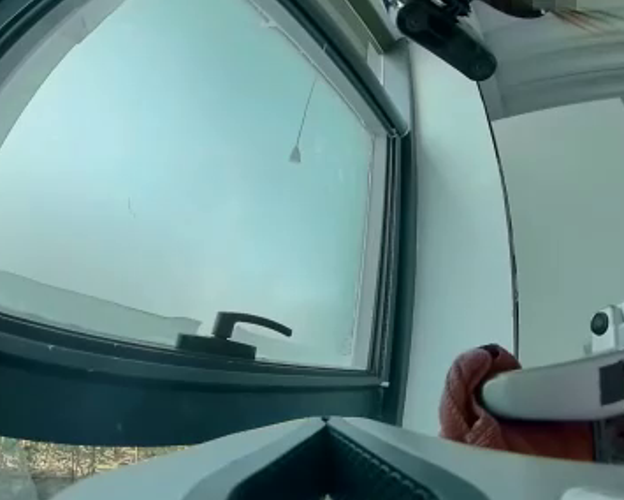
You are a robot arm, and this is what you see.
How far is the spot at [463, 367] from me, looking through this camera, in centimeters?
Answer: 11.9 cm.
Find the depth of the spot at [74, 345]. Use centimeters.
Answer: 18.6 cm.
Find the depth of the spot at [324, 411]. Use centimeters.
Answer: 41.7 cm.
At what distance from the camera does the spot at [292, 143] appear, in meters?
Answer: 0.558 m.
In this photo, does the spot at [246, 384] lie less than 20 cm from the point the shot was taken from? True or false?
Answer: False.
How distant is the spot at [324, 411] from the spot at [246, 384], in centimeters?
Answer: 19.5 cm.
